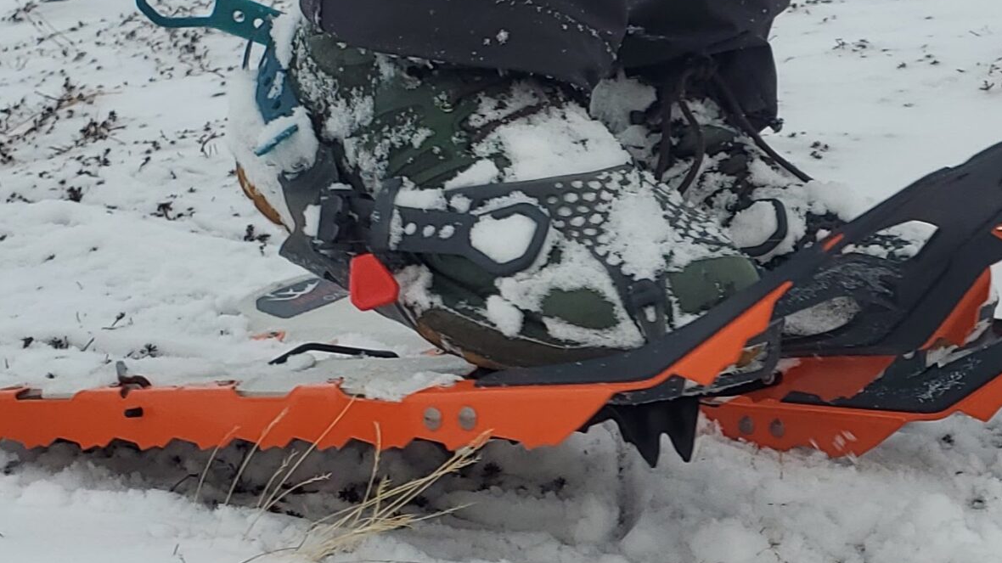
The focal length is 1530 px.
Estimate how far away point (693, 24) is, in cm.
93.3
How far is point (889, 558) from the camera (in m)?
0.79
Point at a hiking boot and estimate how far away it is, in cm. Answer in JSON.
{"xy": [484, 208], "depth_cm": 77.4}
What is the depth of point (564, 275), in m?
0.77
